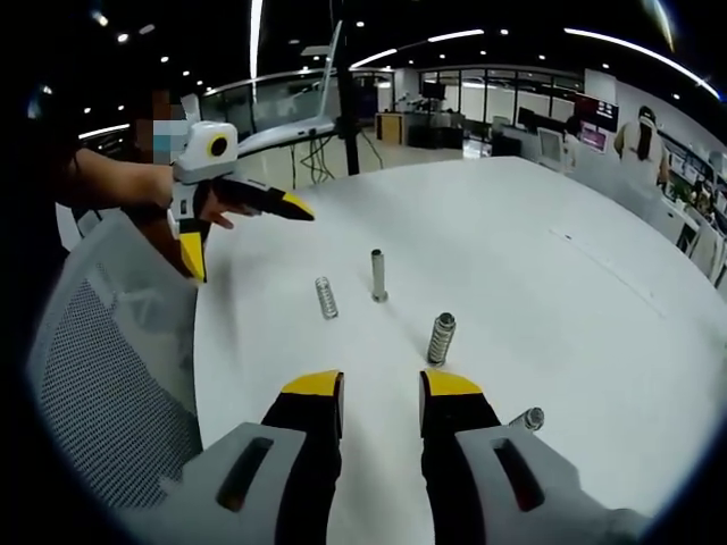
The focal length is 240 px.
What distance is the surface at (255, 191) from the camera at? 10.1 inches.
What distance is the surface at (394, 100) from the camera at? 191.3 inches.
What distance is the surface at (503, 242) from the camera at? 13.1 inches.
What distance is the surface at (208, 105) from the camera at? 134.0 inches.
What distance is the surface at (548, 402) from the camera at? 5.5 inches.
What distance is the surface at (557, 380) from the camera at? 6.0 inches.
